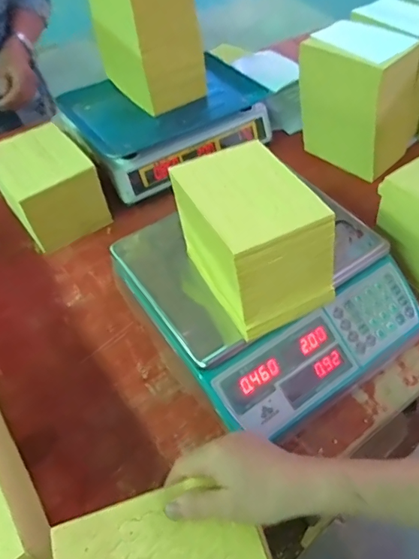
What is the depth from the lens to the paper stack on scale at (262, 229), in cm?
52.6
